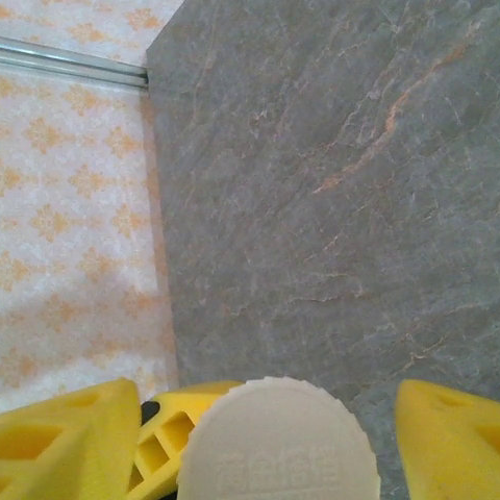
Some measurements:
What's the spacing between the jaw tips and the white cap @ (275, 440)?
1 cm

